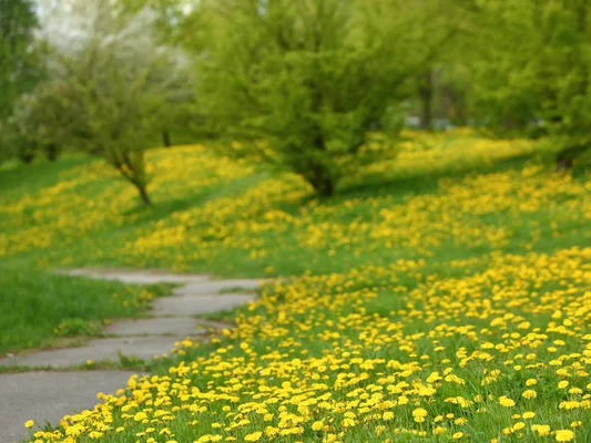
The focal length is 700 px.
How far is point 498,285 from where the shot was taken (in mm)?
9588

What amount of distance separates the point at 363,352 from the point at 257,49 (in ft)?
51.2

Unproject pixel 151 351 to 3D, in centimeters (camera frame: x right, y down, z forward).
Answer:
(-161, 145, 779)

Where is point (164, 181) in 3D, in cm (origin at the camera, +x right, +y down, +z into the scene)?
(-563, -174, 3007)

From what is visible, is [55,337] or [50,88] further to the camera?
[50,88]

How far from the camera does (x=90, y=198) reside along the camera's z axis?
29681 mm

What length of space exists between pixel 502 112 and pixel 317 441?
1788 cm

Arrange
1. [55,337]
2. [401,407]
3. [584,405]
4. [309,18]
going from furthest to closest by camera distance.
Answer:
1. [309,18]
2. [55,337]
3. [401,407]
4. [584,405]

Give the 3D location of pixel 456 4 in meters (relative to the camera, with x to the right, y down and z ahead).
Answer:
(6.13, -8.26, 26.65)

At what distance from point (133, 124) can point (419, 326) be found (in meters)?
19.7

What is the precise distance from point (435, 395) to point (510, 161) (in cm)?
1885

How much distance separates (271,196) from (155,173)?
9184mm

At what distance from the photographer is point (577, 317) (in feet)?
22.0

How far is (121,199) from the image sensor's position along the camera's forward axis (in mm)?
28526

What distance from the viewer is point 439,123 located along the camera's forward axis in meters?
53.0

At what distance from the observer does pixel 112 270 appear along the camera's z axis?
1748 cm

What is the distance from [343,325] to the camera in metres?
8.39

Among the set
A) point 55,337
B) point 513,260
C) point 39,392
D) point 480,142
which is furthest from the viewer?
point 480,142

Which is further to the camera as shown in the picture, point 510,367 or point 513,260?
point 513,260

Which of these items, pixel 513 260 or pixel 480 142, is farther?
pixel 480 142

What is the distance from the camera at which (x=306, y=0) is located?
1998 cm

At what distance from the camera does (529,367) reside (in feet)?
15.7

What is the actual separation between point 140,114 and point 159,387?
870 inches
